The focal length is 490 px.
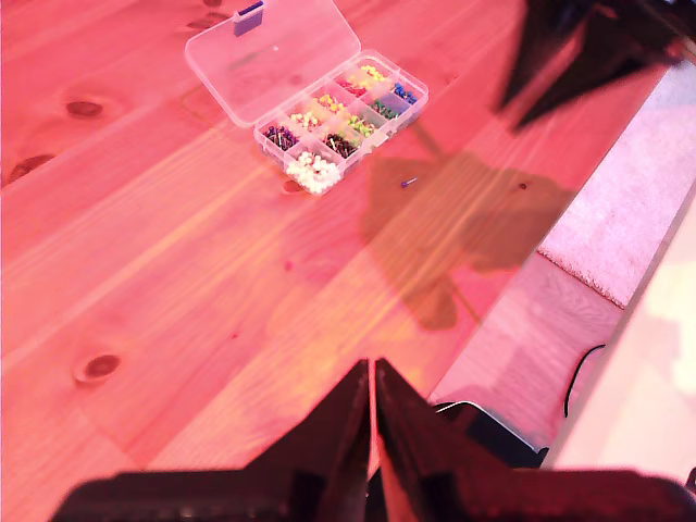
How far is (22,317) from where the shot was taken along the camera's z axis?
0.261 metres

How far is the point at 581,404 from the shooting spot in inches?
11.07

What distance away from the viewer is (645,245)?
4.586 ft

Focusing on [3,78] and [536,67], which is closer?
[536,67]

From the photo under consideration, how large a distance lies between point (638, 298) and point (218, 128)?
0.998 feet

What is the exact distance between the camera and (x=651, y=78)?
451 mm

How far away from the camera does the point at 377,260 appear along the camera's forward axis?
0.312 metres

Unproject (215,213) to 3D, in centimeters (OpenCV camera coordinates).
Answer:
(-8.8, -3.4, 31.1)

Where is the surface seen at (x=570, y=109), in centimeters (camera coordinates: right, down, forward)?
(17.9, -13.1, 41.2)

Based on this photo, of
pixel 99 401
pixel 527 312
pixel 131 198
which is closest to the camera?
pixel 99 401

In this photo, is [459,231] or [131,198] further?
[459,231]

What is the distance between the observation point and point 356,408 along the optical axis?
0.102 m

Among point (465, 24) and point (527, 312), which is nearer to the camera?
point (465, 24)

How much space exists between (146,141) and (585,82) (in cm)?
26.7

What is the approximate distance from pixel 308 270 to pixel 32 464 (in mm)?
167

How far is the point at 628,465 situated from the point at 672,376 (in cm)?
6.4

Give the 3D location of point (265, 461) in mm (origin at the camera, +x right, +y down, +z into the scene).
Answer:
(-15, 32, 82)

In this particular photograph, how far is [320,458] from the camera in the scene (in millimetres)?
83

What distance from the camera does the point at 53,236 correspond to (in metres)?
0.286

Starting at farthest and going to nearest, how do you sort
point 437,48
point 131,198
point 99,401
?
point 437,48, point 131,198, point 99,401

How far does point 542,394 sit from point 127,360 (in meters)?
1.052

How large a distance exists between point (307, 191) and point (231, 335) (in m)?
0.111

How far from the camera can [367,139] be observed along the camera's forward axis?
334mm
